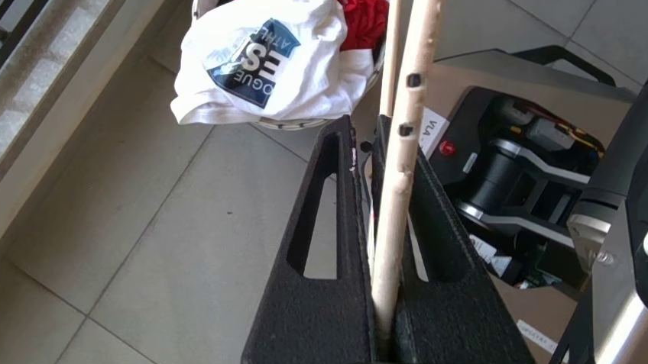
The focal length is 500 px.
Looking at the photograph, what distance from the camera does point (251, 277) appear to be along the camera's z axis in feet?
3.893

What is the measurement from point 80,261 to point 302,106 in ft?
2.356

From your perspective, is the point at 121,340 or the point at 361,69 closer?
the point at 361,69

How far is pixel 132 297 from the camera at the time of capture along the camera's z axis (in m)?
1.180

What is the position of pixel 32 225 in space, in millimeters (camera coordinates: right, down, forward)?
(-680, 101, 1157)

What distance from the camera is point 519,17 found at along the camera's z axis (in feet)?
3.830

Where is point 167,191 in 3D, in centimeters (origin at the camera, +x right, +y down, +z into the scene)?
(-36.9, 2.0, 117.2)

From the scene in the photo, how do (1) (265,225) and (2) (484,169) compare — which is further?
(1) (265,225)

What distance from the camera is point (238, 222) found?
3.871 feet

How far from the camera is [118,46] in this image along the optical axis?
41.05 inches

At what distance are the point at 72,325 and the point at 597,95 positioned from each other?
123.4 cm

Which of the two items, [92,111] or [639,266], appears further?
[92,111]

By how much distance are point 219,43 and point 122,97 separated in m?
0.476

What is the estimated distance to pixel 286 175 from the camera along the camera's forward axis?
3.860 ft

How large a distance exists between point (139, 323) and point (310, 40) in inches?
31.84

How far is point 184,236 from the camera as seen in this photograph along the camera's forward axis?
3.865 feet

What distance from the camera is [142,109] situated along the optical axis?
1161 millimetres

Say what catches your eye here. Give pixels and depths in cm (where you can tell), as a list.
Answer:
- garment [265, 47]: 76.5 cm
- hanger [418, 63]
